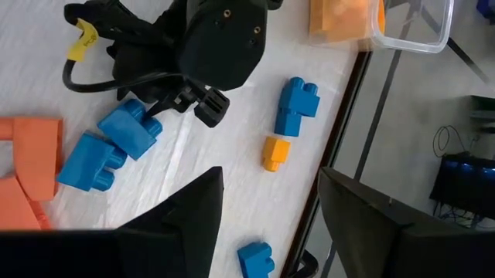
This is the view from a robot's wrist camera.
<question>Let me know the depth of the orange block at (275, 150). Answer in millimetres.</question>
<answer>approximately 427 millimetres</answer>
<question>Is the orange block at (275, 150) small enough across to fit a 20 millimetres opening? Write 1 for yes and 0 for no.</question>
<answer>0</answer>
<question>Can I get the width of the blue block at (95, 155), in millimetres?</question>
<answer>approximately 57 millimetres</answer>
<question>Distance of the blue block at (95, 155) from the lens, in millimetres?</question>
<answer>approximately 304 millimetres</answer>
